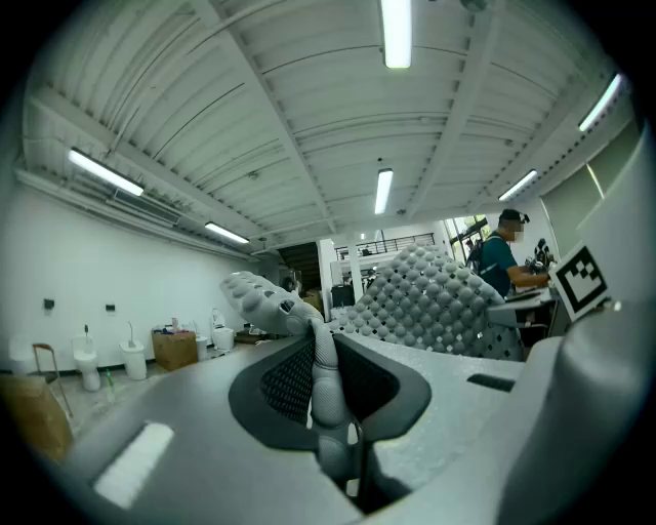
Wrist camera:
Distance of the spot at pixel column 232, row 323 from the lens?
Roughly 396.9 centimetres.
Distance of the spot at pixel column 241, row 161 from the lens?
Roughly 164.0 centimetres.
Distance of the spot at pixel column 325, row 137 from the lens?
Roughly 152.5 centimetres.
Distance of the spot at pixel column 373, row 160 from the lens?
Roughly 192.1 centimetres.
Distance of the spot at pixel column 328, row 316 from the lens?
Roughly 397.5 centimetres.
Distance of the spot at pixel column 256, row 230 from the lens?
Roughly 339.0 centimetres.
